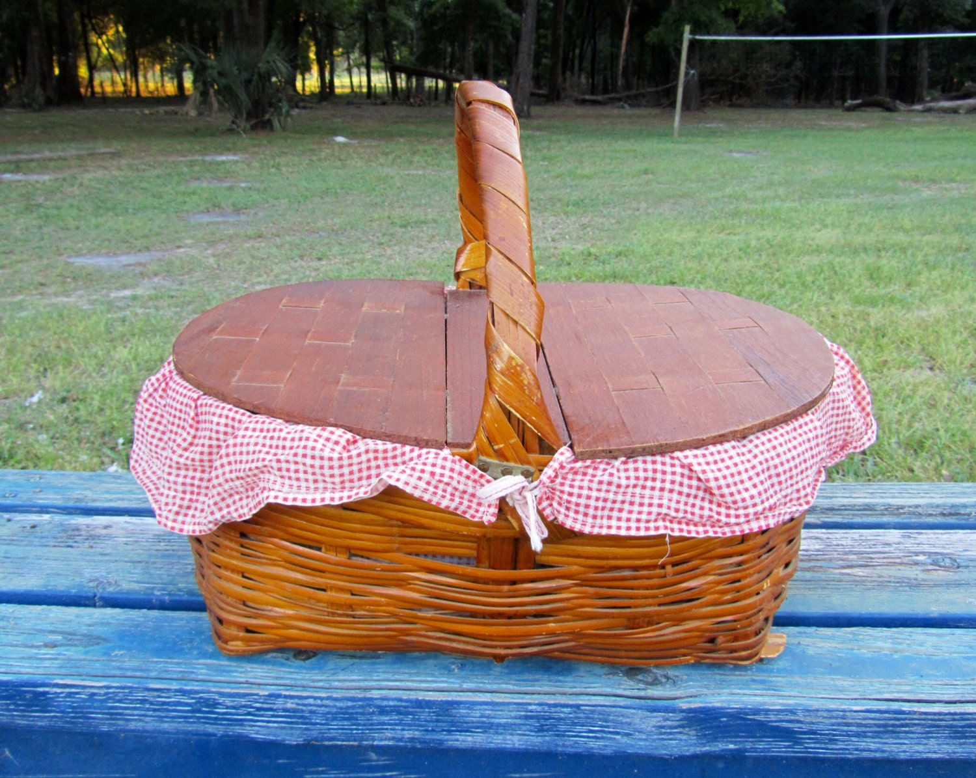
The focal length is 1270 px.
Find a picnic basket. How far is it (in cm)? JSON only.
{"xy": [492, 565], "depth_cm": 79.7}
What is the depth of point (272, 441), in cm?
77.1
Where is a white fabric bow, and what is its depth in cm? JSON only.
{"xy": [519, 502], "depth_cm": 74.3}
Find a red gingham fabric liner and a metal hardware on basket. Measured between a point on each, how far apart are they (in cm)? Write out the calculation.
Red gingham fabric liner: pixel (576, 496), depth ≈ 74.9 cm
Metal hardware on basket: pixel (503, 469), depth ≈ 74.1 cm
Difference in the image plane ≈ 4.6 cm
Depth difference = 74.9 − 74.1 = 0.8 cm
Straight-line distance = √(difference in the image plane² + depth difference²) = √(4.6² + 0.8²) = 4.7 cm
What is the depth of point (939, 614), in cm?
92.9
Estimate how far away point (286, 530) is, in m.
0.803
